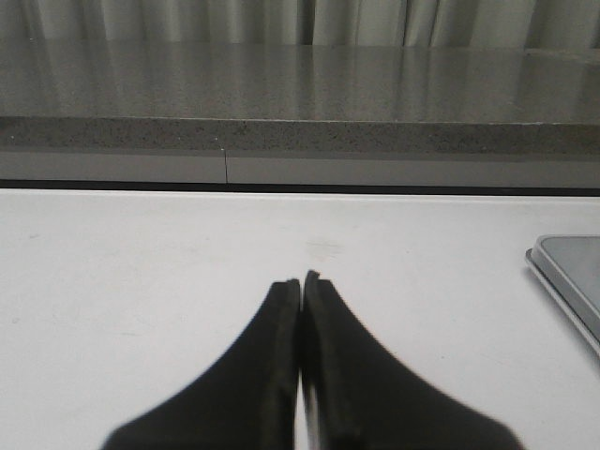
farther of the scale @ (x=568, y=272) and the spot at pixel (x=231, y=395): the scale @ (x=568, y=272)
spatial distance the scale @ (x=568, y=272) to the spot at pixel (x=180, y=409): 0.396 meters
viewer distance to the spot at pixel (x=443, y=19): 1.079 meters
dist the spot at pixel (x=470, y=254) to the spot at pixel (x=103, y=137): 0.434 meters
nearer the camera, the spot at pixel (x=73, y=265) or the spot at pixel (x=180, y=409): the spot at pixel (x=180, y=409)
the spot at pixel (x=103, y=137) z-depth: 0.550 meters
